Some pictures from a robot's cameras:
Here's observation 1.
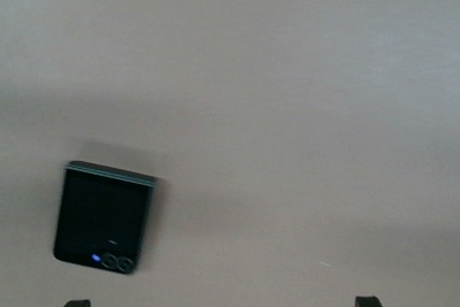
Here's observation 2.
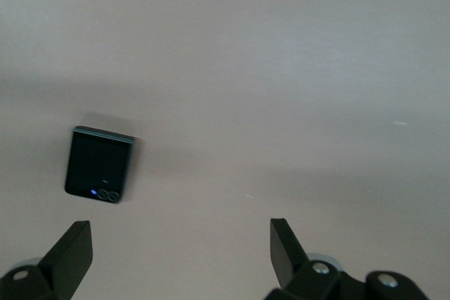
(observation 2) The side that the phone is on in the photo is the left.
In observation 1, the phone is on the left.
